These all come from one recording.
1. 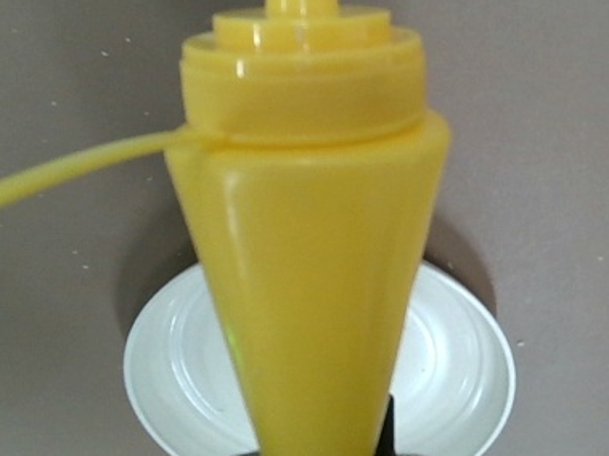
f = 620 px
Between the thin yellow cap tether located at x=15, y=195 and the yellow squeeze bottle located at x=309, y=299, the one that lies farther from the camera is the thin yellow cap tether.
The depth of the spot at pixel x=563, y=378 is 34.2 cm.
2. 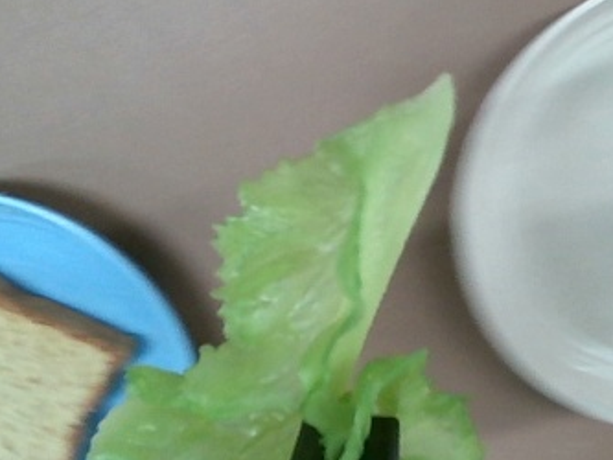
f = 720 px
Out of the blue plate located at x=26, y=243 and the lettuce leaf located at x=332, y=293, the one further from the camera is the blue plate.
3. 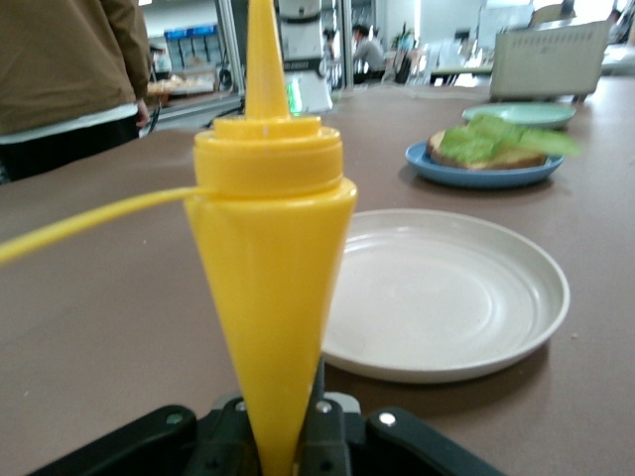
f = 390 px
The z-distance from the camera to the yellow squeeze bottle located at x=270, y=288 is 9.5 cm.
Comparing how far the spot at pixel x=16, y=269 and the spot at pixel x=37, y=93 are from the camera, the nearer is the spot at pixel x=16, y=269.
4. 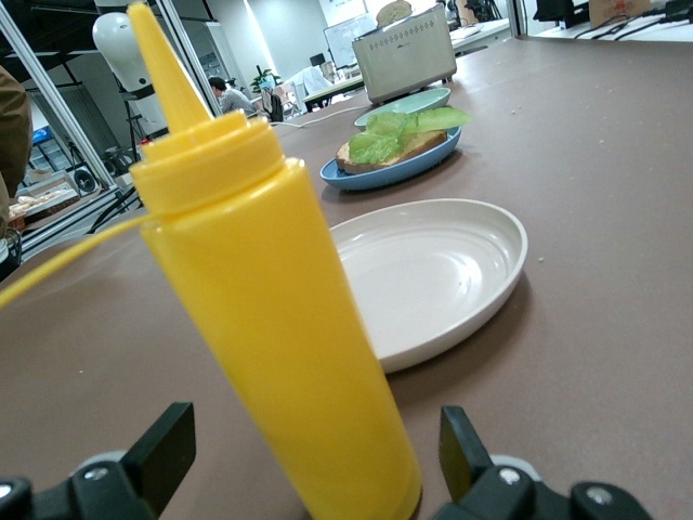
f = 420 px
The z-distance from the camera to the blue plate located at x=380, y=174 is 49.8 cm.
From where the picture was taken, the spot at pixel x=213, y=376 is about 28.4 cm away.
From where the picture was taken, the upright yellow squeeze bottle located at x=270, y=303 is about 10.4 cm away.
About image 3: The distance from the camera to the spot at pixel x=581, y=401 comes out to 18.7 cm.
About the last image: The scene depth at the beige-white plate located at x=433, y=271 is 29.4 cm.
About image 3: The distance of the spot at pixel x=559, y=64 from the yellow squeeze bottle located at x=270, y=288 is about 113.2 cm.
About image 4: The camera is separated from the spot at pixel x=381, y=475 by 13.7 cm.
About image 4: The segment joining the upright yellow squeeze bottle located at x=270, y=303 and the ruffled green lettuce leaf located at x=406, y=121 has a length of 52.4 cm.
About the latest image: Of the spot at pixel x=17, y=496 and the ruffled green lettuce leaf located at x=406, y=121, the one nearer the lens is the spot at pixel x=17, y=496.
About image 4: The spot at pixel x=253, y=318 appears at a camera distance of 10.5 cm.
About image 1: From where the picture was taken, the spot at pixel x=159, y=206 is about 29.5 cm away.
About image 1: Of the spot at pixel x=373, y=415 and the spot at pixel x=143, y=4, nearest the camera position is the spot at pixel x=373, y=415.
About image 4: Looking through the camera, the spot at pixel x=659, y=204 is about 28.0 cm away.
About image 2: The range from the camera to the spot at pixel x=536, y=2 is 28.9 cm.
